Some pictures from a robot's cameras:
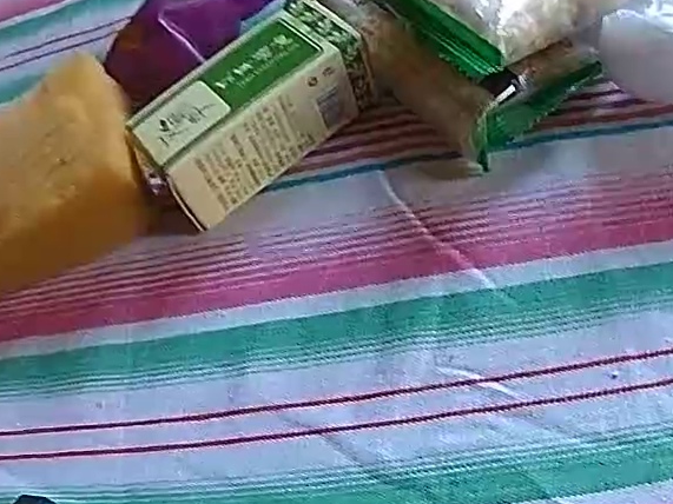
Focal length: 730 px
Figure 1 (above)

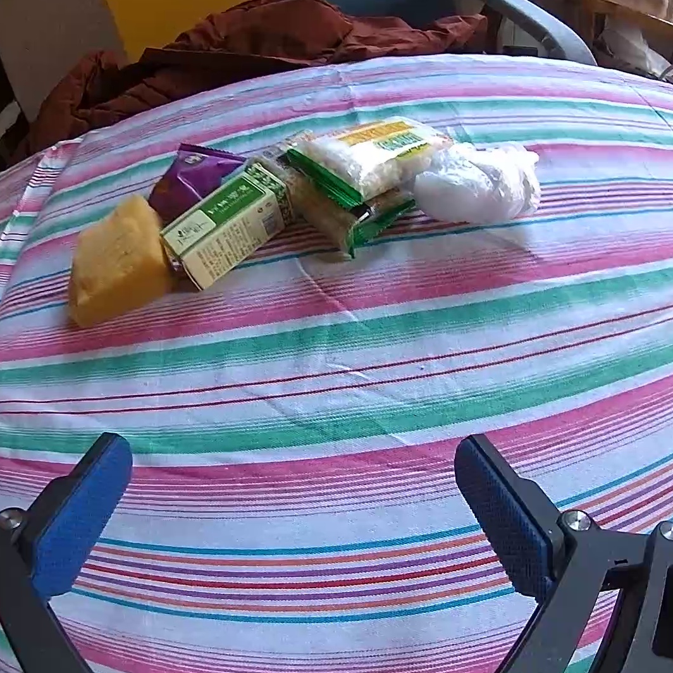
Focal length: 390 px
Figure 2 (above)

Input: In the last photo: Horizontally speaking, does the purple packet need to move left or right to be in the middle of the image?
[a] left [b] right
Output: b
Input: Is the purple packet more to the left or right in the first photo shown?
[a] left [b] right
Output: a
